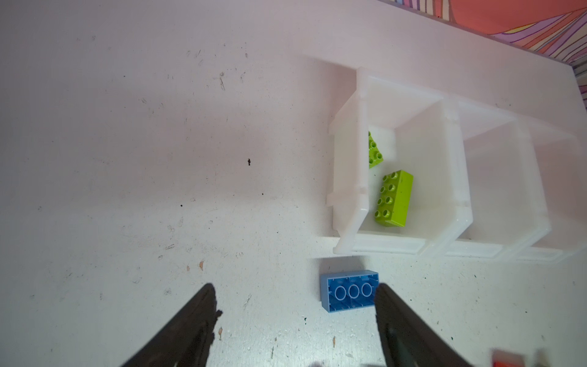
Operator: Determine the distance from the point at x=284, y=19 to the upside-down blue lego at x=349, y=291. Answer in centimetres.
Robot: The upside-down blue lego at x=349, y=291 lies at a distance from the point at x=284, y=19 of about 35.0 centimetres.
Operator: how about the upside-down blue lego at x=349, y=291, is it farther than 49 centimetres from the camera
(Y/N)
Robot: N
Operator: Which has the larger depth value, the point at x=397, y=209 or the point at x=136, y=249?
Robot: Measured from the camera, the farther of the point at x=397, y=209 and the point at x=136, y=249 is the point at x=397, y=209.
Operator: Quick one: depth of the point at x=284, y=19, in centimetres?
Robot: Measured from the camera, the point at x=284, y=19 is 30.2 centimetres away.
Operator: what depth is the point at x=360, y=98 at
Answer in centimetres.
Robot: From the viewpoint of this photo, the point at x=360, y=98 is 21.0 centimetres away.
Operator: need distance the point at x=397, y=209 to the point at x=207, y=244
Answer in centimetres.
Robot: The 3D distance between the point at x=397, y=209 and the point at x=207, y=244 comes to 21.8 centimetres.
